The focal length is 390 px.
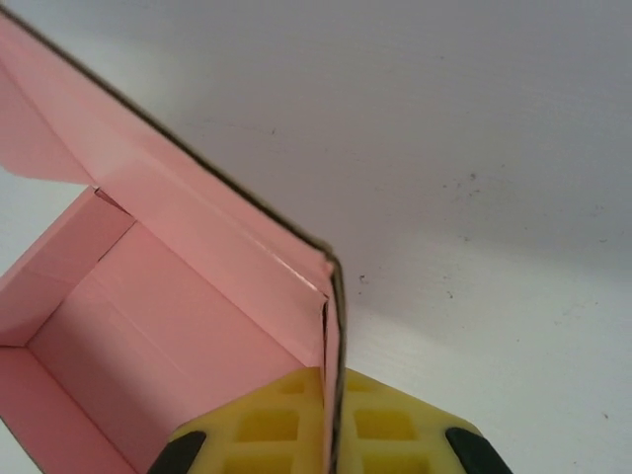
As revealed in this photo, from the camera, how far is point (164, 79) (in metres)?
0.239

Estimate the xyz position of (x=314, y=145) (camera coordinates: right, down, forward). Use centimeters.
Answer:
(-0.2, -4.9, 20.8)

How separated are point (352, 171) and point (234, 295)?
88 millimetres

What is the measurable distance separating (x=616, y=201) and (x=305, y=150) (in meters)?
0.148

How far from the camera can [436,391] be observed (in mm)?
181

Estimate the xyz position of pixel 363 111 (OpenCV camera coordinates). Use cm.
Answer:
(2.4, -6.6, 20.2)

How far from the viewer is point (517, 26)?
0.606 feet

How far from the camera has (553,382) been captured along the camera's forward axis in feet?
0.554

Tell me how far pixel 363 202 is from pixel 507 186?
68mm

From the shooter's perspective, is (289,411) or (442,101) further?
(442,101)

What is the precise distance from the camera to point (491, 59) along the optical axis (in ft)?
0.613

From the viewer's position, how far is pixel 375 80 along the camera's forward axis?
20.2 centimetres

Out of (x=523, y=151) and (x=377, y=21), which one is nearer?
(x=523, y=151)

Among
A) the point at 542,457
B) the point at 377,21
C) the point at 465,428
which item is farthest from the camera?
the point at 377,21

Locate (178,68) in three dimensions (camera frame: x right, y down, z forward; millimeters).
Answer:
(-87, -104, 237)

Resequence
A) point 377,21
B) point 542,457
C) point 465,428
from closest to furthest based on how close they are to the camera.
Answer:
point 465,428 < point 542,457 < point 377,21

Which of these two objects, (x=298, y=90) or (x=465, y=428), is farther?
(x=298, y=90)

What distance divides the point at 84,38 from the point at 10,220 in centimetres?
13.5

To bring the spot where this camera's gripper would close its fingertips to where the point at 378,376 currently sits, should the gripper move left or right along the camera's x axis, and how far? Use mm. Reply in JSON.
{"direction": "right", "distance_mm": 29}

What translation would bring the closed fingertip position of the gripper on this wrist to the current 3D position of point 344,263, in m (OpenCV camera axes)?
(0.012, -0.022, 0.105)

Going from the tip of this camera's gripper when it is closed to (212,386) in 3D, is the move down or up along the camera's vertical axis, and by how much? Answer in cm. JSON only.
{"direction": "down", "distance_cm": 4.5}

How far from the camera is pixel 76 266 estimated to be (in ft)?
0.732

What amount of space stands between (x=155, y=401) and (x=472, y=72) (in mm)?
241

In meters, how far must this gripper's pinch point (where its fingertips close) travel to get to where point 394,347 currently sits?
0.103

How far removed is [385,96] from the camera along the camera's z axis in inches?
7.87

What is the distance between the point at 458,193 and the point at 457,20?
0.290 feet

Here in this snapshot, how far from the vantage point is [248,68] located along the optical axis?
0.223m
